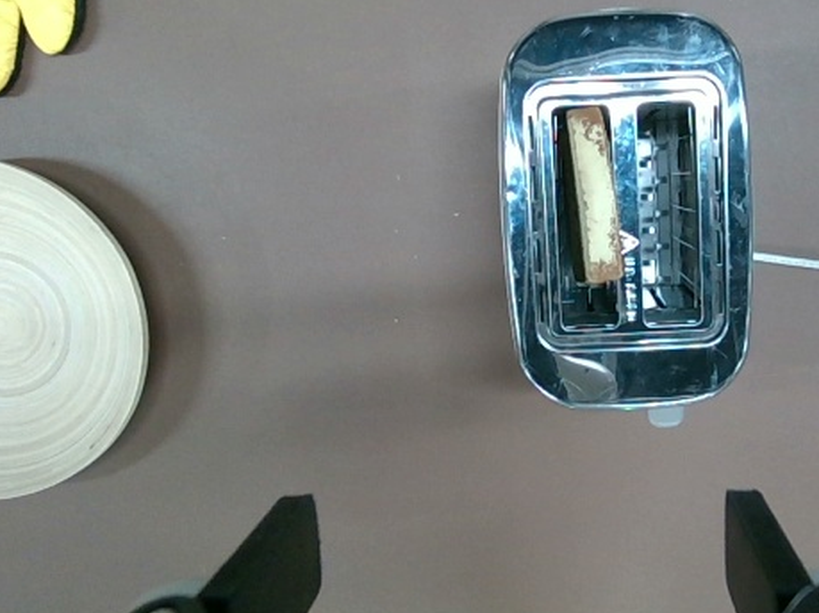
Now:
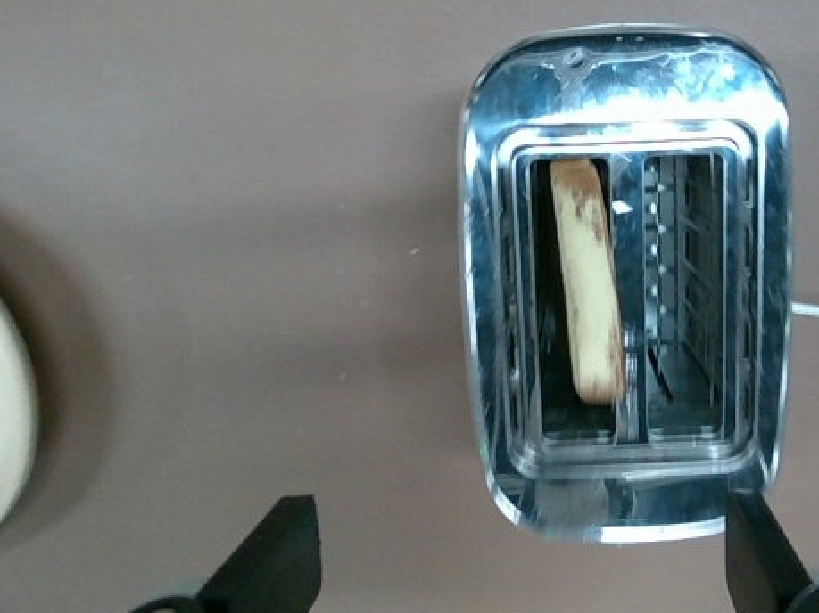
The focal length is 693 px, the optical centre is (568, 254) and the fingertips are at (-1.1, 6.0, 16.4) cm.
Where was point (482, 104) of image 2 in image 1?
[517, 66]
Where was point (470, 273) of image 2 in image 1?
[507, 193]
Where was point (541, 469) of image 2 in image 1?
[562, 347]
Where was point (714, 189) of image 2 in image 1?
[691, 135]
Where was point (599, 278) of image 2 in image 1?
[602, 181]
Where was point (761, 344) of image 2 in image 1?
[729, 247]
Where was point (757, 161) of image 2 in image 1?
[721, 107]
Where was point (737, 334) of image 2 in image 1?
[711, 241]
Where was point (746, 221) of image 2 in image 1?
[714, 153]
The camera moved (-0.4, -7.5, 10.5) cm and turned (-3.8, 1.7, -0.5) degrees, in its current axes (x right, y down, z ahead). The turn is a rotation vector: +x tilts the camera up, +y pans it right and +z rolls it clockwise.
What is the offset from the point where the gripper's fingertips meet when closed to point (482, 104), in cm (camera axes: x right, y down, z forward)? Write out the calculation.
In image 1: (517, 66)
Lens distortion: small
With the camera's turn undone = (517, 66) rotated by (3.8, -1.7, 0.5) degrees = (497, 15)
Parallax in y = 15 - 104 = -89 px
Pixels from centre = 15 - 254 = -239 px
Depth = (focal length × move down - pixels from centre × move ahead) / parallax = (693 × (-7.5) - (-239) × 10.5) / (-89) = (-5197.5 - (-2509.5)) / (-89) = -2688 / (-89) = 30.2 cm
Right of the camera = (x - centre x) × depth / focal length = (482 - 568) × 30.2 / 693 = -3.7 cm
Down from the camera = (y - centre y) × depth / focal length = (104 - 254) × 30.2 / 693 = -6.5 cm
Offset = (right, down, depth) - fingertips = (-3.7, -6.5, 30.2) - (-1.1, 6.0, 16.4) = (-2.6, -12.5, 13.8) cm
Between the fingers? no
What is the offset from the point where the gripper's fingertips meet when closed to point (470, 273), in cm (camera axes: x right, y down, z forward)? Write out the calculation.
In image 1: (507, 193)
Lens distortion: small
With the camera's turn undone = (507, 193) rotated by (3.8, -1.7, 0.5) degrees = (486, 145)
Parallax in y = 145 - 273 = -128 px
Pixels from centre = 145 - 254 = -109 px
Depth = (focal length × move down - pixels from centre × move ahead) / parallax = (693 × (-7.5) - (-109) × 10.5) / (-128) = (-5197.5 - (-1144.5)) / (-128) = -4053 / (-128) = 31.7 cm
Right of the camera = (x - centre x) × depth / focal length = (470 - 568) × 31.7 / 693 = -4.5 cm
Down from the camera = (y - centre y) × depth / focal length = (273 - 254) × 31.7 / 693 = 0.9 cm
Offset = (right, down, depth) - fingertips = (-4.5, 0.9, 31.7) - (-1.1, 6.0, 16.4) = (-3.4, -5.1, 15.3) cm
Between the fingers? no
